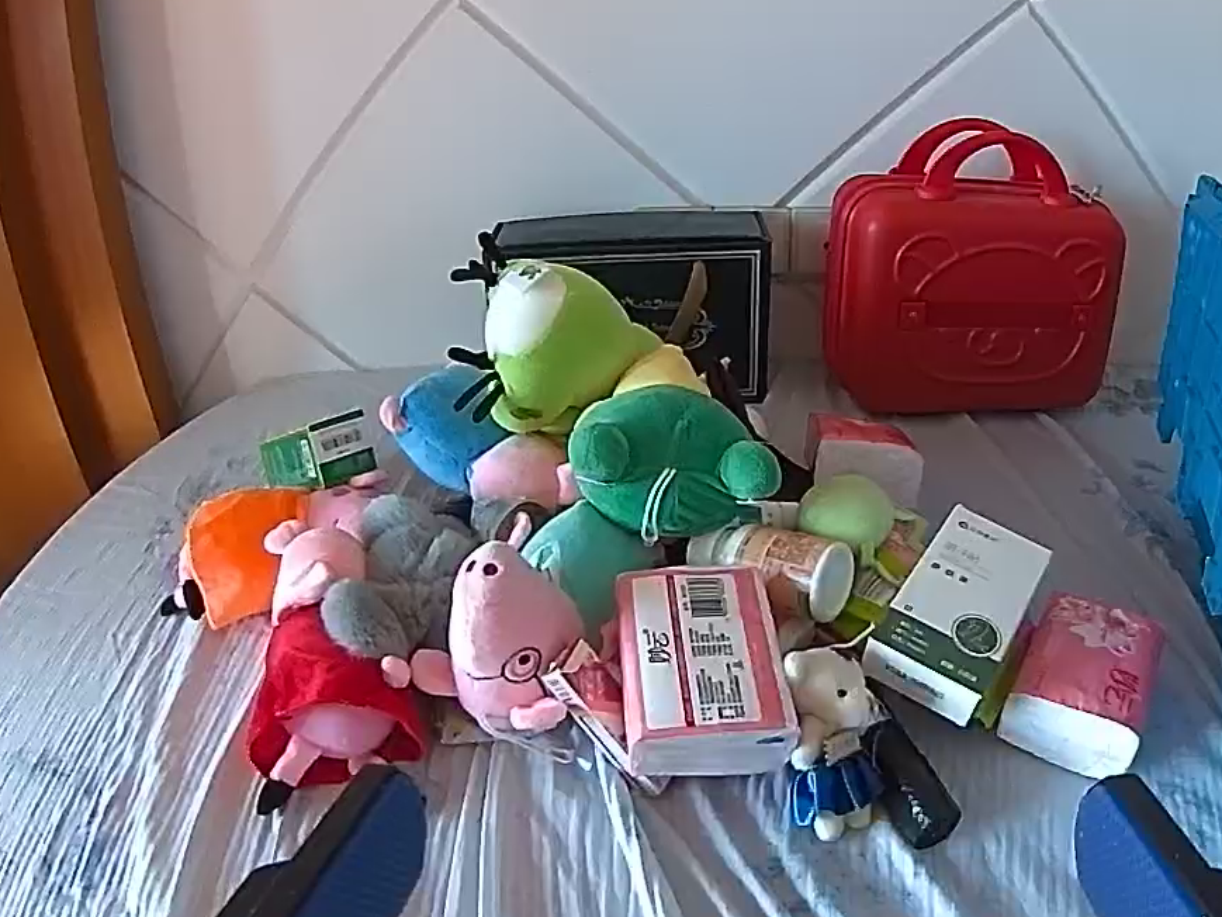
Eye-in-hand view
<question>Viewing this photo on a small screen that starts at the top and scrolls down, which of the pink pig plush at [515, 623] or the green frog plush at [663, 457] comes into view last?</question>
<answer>the pink pig plush</answer>
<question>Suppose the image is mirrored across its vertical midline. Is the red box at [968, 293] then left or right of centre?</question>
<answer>left</answer>
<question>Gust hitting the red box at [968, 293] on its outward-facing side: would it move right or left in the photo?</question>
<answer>left</answer>
